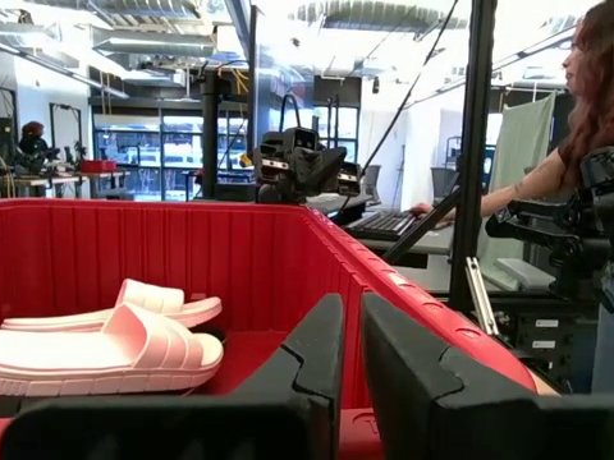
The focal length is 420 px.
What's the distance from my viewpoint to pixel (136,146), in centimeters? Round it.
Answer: 568 cm.
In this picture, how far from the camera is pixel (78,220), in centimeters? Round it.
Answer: 59 cm.
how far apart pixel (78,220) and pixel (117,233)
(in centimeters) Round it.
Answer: 6 cm.
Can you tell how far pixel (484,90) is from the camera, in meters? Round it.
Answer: 0.76 m.
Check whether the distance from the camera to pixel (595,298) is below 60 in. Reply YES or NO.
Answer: YES.
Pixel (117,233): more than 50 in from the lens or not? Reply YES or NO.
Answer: NO.
